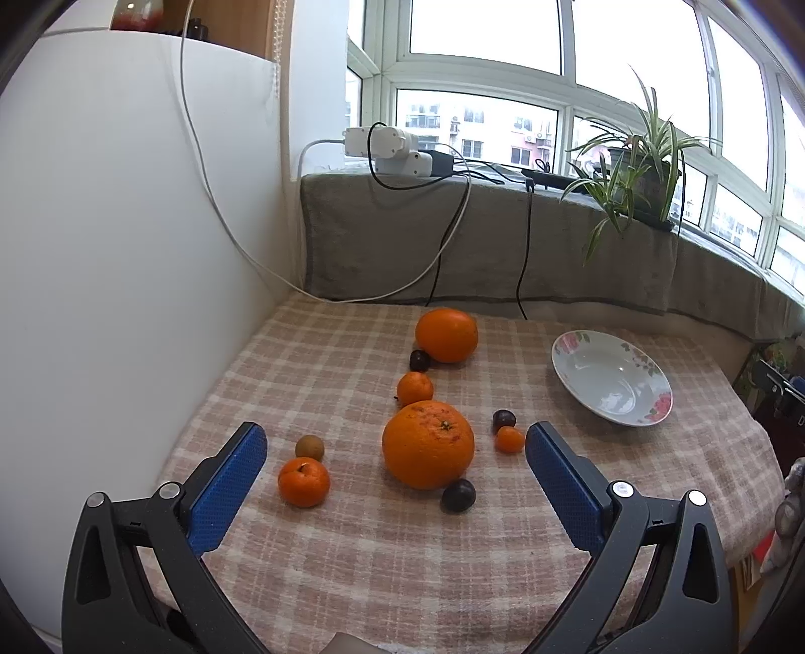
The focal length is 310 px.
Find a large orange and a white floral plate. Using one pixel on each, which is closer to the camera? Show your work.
Large orange: at (428, 441), depth ~ 21.4 cm
White floral plate: at (610, 376), depth ~ 33.9 cm
Comparison: 21.4 < 33.9
Closer to the camera: large orange
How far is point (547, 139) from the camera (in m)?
0.945
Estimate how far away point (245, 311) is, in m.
0.379
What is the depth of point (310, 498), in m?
0.201
